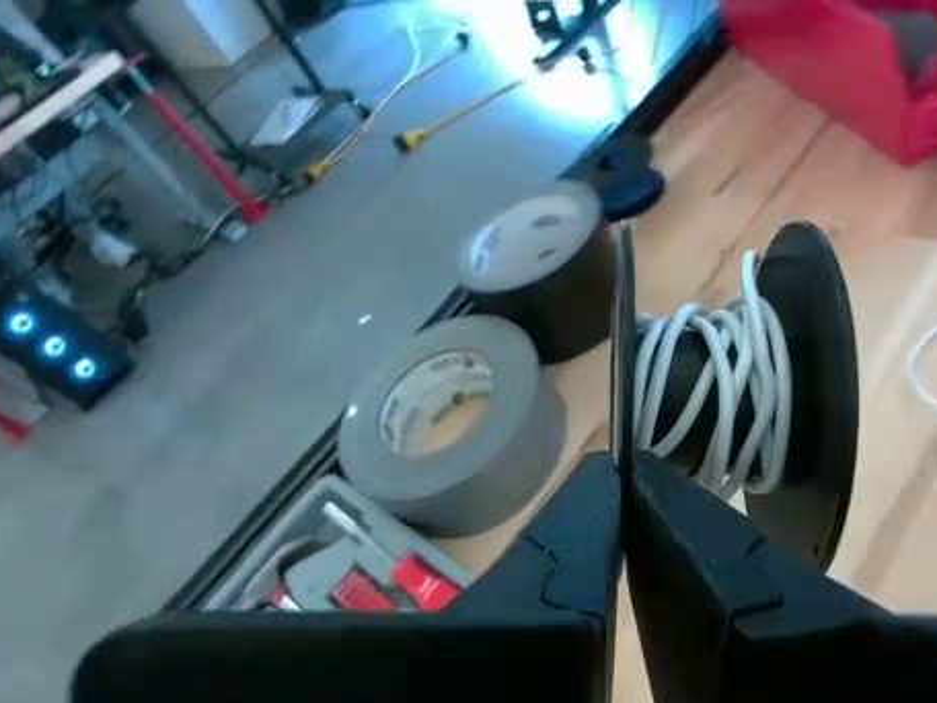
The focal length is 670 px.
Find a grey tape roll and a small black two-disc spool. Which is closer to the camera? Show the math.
Grey tape roll: at (448, 482), depth: about 36.4 cm
Small black two-disc spool: at (617, 171), depth: about 52.5 cm
Compare the depths: 36.4 < 52.5
Answer: grey tape roll
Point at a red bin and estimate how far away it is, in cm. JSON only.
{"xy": [818, 42], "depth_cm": 46.9}
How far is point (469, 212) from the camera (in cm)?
231.5
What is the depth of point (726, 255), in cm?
46.2
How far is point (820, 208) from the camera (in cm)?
45.4
